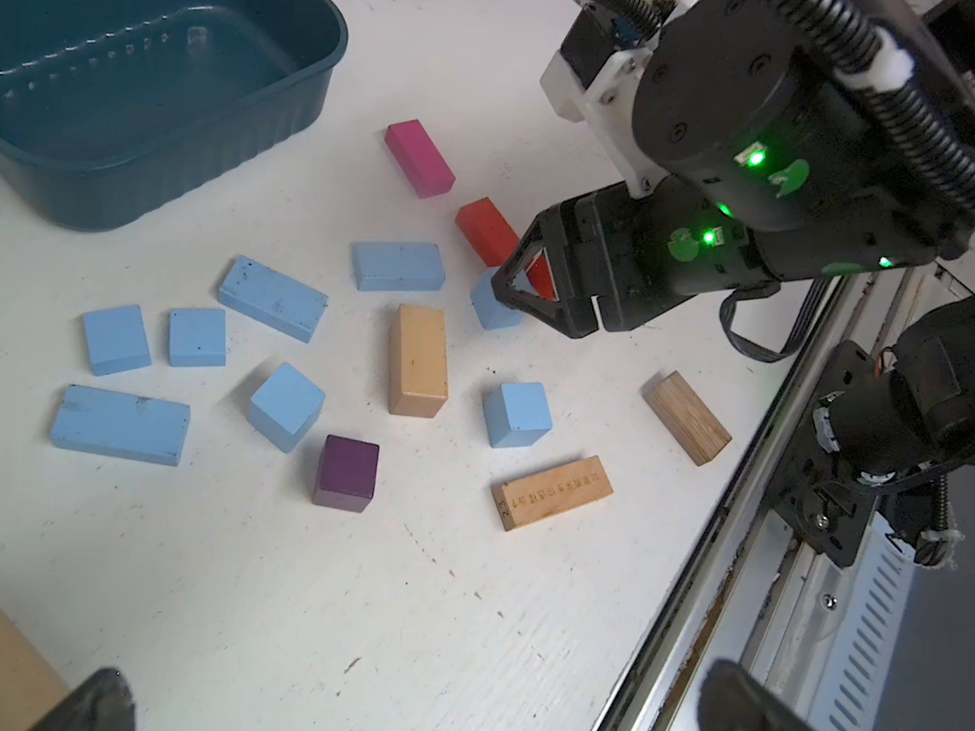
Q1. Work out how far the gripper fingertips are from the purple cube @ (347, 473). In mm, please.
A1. approx. 213 mm

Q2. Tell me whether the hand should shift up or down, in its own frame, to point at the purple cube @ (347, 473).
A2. down

